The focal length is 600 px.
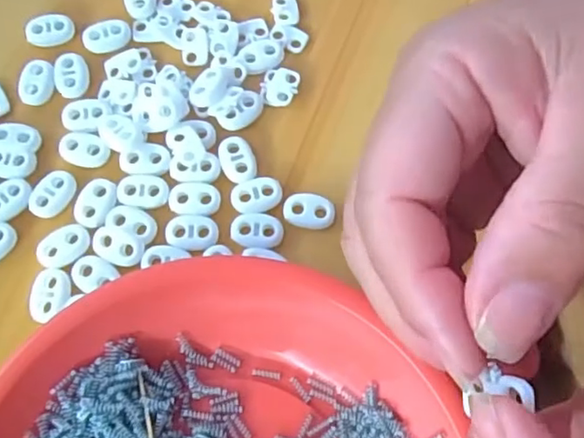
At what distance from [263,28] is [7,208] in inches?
5.65

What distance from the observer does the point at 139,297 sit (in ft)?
0.769

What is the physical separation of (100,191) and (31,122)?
0.170ft

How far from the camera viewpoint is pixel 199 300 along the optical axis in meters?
0.239

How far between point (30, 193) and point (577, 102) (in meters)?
0.226

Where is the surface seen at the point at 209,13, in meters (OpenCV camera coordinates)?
(-0.040, -0.100, 0.290)

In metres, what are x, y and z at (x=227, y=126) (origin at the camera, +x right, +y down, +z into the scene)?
(-0.029, -0.042, 0.272)

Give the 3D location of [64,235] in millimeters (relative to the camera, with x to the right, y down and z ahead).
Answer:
(-97, 7, 259)

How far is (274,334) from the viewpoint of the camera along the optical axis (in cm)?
24.3

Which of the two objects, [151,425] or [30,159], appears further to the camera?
[30,159]

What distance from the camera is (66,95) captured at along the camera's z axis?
0.913 ft

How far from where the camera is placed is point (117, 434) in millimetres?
228

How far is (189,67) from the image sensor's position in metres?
0.284

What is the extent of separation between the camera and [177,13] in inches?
11.48

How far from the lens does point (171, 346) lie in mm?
244

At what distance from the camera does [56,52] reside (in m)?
0.288

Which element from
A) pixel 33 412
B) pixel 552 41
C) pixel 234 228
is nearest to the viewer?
pixel 552 41

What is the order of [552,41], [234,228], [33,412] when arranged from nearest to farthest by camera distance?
[552,41] < [33,412] < [234,228]

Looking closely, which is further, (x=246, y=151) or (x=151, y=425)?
(x=246, y=151)

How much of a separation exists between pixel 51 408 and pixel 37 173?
4.07 inches

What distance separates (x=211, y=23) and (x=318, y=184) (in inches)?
3.81

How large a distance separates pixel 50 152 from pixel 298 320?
0.451 ft

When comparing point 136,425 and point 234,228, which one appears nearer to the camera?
point 136,425
